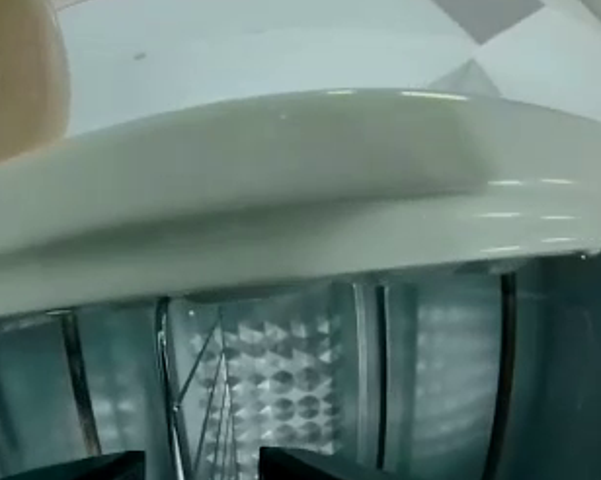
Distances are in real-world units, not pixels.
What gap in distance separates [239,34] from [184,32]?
0.10 m

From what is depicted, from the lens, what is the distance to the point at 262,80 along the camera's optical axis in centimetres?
58.7

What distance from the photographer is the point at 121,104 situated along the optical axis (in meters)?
0.50

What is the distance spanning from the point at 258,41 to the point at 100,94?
0.32m

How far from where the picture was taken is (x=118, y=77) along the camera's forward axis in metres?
0.48

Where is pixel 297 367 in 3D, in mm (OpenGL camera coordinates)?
(2, -126, -281)

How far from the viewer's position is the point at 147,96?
0.51 metres

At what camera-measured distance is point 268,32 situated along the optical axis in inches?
21.30

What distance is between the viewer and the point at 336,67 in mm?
639

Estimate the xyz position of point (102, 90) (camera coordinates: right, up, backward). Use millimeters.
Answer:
(-358, 314, -476)

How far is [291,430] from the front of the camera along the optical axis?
27.3 centimetres

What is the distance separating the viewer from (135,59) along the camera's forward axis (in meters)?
0.49

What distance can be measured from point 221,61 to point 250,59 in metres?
0.06

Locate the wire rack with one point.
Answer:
(192, 426)
